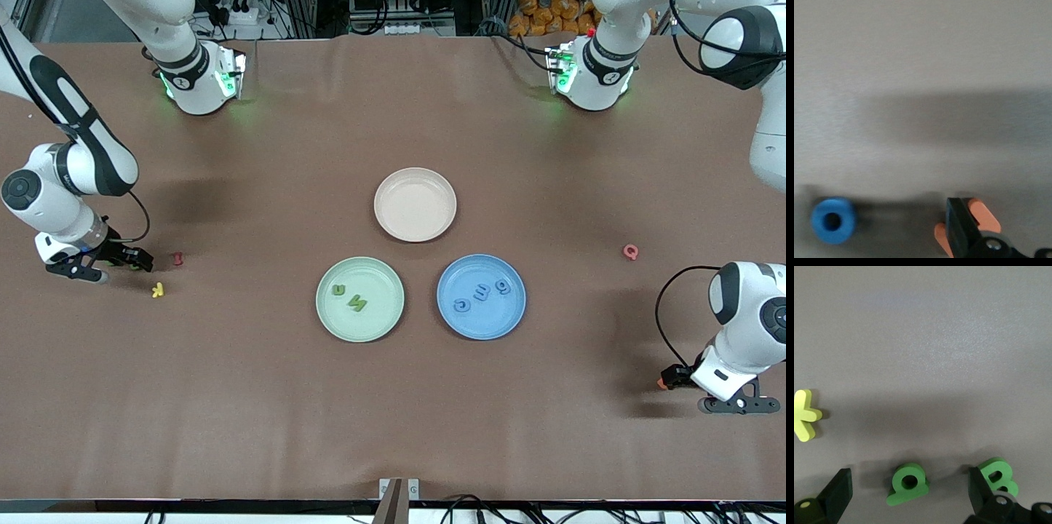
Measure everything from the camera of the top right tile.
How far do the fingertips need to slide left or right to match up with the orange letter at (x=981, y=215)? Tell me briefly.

Roughly 6.2 centimetres right for the orange letter at (x=981, y=215).

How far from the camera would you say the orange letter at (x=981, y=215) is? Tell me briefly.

14.3 centimetres or so.

